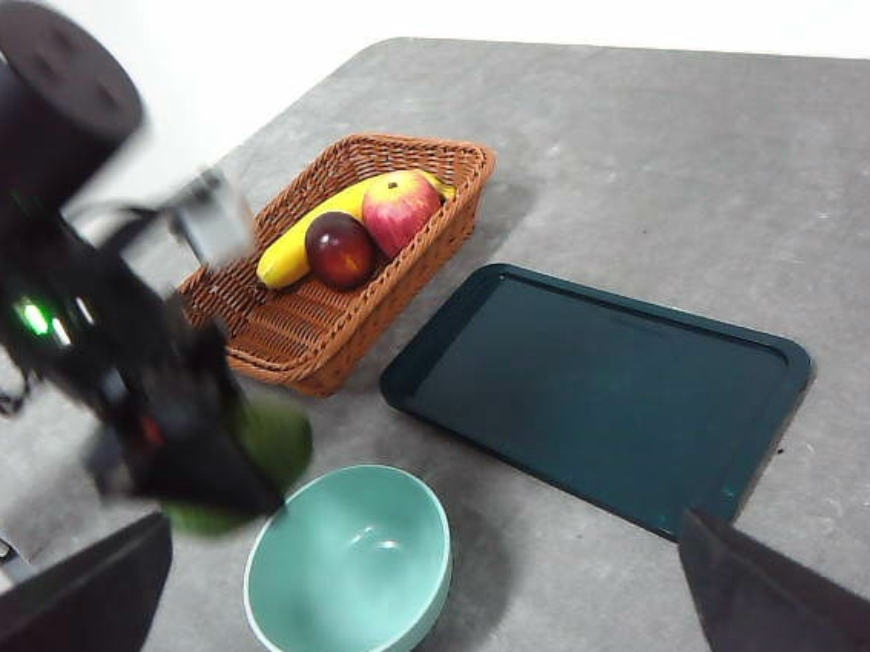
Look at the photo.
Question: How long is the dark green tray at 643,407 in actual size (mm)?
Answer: Around 270 millimetres.

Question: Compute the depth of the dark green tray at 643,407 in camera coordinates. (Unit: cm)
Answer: Around 46.1 centimetres.

